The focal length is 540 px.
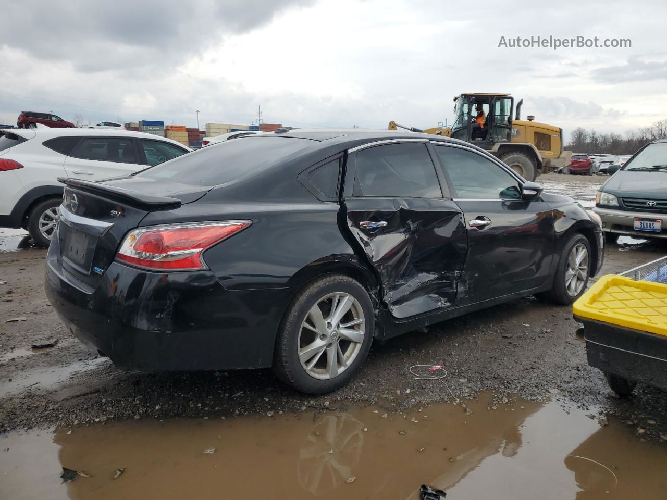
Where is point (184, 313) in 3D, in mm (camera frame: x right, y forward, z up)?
(-721, 2615, -307)

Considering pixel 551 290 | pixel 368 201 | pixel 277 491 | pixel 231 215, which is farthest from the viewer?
pixel 551 290

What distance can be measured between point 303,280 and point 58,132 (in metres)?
6.16

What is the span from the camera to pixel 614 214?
26.7 ft

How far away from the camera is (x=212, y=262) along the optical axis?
105 inches

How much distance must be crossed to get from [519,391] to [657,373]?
838 millimetres

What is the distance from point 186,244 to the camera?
8.65 feet

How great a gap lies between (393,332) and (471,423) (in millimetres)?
790

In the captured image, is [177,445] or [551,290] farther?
[551,290]

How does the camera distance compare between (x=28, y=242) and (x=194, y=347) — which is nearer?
(x=194, y=347)

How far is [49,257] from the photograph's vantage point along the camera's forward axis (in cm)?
327

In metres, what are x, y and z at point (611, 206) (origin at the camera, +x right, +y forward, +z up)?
(4.26, 8.27, 0.67)

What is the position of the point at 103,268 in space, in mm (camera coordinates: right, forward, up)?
(-1153, 2711, -93)

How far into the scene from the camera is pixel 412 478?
97.3 inches

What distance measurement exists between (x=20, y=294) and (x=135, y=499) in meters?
3.60

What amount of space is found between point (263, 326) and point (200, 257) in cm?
50

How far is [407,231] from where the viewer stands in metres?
3.51

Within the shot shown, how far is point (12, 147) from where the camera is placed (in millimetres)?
7070

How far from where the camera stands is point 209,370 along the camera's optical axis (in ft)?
9.34

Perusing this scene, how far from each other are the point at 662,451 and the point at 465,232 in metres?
1.75

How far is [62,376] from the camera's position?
337 centimetres

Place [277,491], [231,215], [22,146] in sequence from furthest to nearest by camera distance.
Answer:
[22,146]
[231,215]
[277,491]
